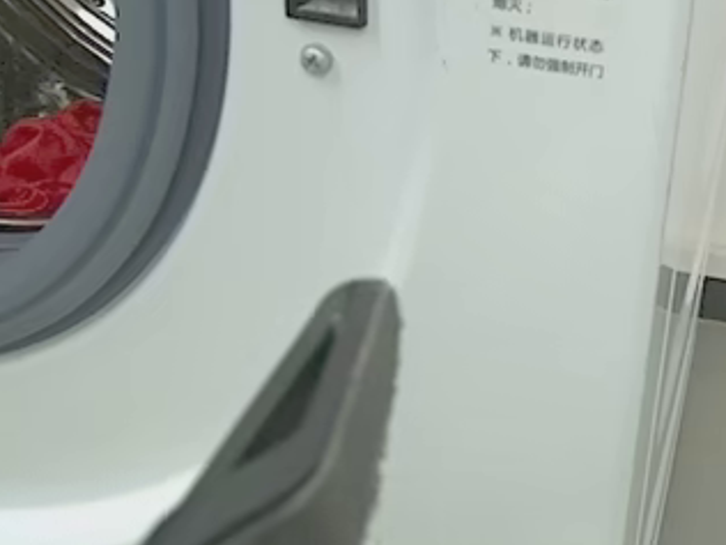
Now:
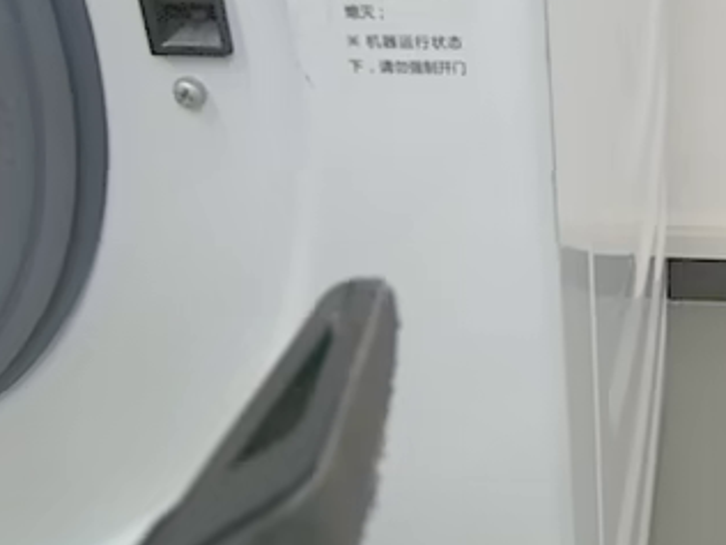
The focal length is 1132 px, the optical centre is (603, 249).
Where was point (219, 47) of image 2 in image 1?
[354, 18]
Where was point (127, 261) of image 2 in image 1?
[222, 214]
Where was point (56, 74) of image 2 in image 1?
[187, 22]
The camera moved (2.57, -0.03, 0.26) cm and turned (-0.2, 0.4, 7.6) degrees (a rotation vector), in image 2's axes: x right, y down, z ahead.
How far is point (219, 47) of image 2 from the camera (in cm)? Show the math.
Same point in image 1: (354, 18)
Lens distortion: small
Without the rotation = (354, 18) rotated by (0.2, -0.4, -7.6) degrees = (317, 49)
Disparity in x = 317 - 219 = 98 px
Pixels from centre = 317 - 603 = -286 px
Depth = (focal length * move right - pixels from centre * move ahead) / disparity = (1132 * 2.57 - (-286) * 0.26) / 98 = (2909.24 - (-74.36)) / 98 = 2983.6 / 98 = 30.4 cm
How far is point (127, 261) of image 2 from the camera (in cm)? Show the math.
Same point in image 1: (222, 214)
Lens distortion: small
Without the rotation = (222, 214) rotated by (0.2, -0.4, -7.6) degrees = (212, 261)
Disparity in x = 212 - 127 = 85 px
Pixels from centre = 212 - 603 = -391 px
Depth = (focal length * move right - pixels from centre * move ahead) / disparity = (1132 * 2.57 - (-391) * 0.26) / 85 = (2909.24 - (-101.66)) / 85 = 3010.9 / 85 = 35.4 cm
